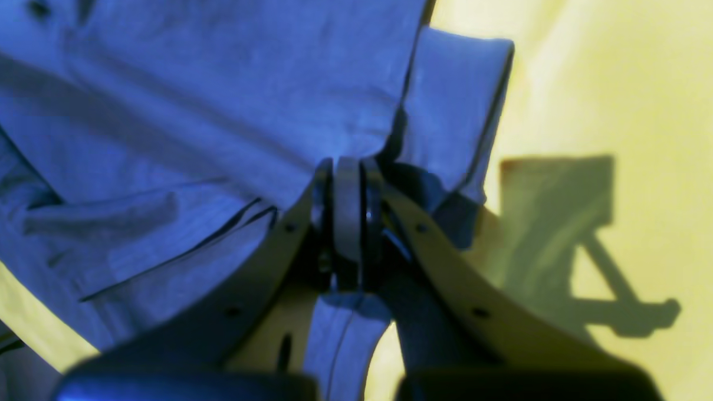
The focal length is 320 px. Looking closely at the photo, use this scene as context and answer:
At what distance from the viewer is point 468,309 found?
0.196 ft

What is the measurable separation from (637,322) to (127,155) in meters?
0.28

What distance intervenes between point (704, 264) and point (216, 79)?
0.23m

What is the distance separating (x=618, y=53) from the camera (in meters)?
0.12

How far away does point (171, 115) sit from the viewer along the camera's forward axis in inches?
6.66

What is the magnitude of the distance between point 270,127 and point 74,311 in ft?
0.74

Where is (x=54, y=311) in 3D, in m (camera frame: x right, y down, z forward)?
(-0.233, 0.085, 0.246)

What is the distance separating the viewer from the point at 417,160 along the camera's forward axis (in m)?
0.13

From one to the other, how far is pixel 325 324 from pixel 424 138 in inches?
4.36

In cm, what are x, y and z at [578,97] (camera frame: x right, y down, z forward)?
(8.9, -4.1, 12.9)

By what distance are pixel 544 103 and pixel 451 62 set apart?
4.1 centimetres

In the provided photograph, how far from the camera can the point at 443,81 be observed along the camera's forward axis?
13.4cm

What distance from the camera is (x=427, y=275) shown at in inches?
2.72

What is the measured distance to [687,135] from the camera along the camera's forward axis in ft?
0.41

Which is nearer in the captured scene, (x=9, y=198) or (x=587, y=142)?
(x=587, y=142)

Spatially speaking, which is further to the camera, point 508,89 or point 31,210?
point 31,210

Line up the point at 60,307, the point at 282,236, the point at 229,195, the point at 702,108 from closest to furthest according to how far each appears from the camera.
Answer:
the point at 282,236
the point at 702,108
the point at 229,195
the point at 60,307

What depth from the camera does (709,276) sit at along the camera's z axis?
13.3 cm

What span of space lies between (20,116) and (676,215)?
384 mm

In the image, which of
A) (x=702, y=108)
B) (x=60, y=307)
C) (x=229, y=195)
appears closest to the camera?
(x=702, y=108)

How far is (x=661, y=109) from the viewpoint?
12.5cm

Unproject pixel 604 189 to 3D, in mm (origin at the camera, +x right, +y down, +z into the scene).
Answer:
(103, -5, 134)

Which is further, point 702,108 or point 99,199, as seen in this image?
point 99,199
